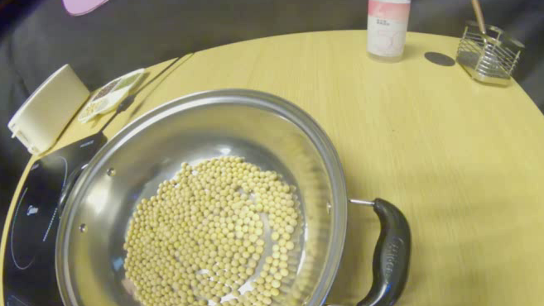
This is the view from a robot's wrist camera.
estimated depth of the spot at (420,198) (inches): 8.2
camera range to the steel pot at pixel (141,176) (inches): 11.3
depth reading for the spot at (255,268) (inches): 7.9
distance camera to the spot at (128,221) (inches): 10.6
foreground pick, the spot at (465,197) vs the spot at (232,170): spot at (465,197)
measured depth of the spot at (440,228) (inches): 7.2
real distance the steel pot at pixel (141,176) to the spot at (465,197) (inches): 13.6
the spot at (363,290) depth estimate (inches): 6.6
